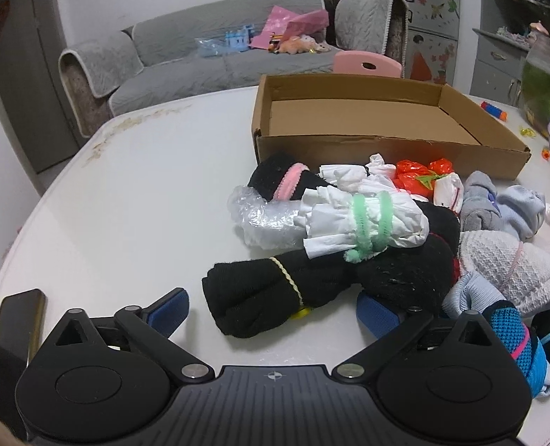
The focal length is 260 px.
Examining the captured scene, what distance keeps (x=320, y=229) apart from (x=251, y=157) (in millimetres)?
167

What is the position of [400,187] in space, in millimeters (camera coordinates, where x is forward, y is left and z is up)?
(191, -98, 29)

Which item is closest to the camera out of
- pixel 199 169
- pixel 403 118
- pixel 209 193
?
pixel 209 193

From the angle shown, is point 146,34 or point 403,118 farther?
point 146,34

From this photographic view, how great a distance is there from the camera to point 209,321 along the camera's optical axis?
0.16m

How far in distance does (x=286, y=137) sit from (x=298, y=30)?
4.026 ft

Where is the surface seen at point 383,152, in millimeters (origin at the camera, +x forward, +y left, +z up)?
(213, -95, 63)

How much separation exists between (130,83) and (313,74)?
1.15 meters

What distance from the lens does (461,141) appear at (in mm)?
290

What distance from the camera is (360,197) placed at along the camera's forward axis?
0.14 metres

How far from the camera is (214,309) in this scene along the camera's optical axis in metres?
0.13

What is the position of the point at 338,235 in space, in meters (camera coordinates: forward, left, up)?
(0.137, -0.033, -0.006)

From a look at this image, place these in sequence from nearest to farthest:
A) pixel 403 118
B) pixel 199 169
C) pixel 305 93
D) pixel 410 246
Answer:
pixel 410 246 < pixel 199 169 < pixel 403 118 < pixel 305 93

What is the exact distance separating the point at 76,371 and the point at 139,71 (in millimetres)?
1681

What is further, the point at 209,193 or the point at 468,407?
the point at 209,193

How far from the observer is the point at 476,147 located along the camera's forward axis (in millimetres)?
204

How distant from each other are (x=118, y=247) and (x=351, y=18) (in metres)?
1.35

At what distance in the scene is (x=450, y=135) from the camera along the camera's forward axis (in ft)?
0.98

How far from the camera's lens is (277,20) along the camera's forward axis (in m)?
1.17

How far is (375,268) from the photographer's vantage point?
0.12 meters

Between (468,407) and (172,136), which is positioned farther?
(172,136)

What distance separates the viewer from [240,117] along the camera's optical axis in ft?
1.20

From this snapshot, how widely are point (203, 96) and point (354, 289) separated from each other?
462 mm
